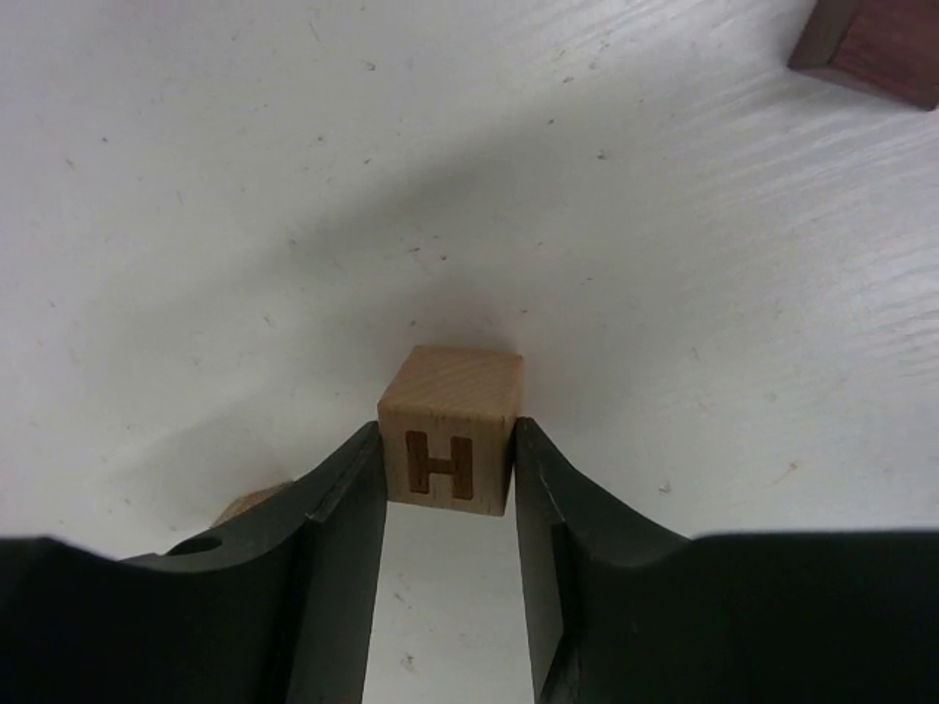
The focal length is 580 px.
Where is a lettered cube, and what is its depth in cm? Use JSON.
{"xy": [449, 426], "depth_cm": 13.2}
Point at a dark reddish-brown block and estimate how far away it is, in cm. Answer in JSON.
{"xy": [876, 47], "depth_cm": 9.4}
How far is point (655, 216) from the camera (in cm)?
13.0
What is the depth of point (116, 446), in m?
0.207
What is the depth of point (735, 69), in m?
0.115
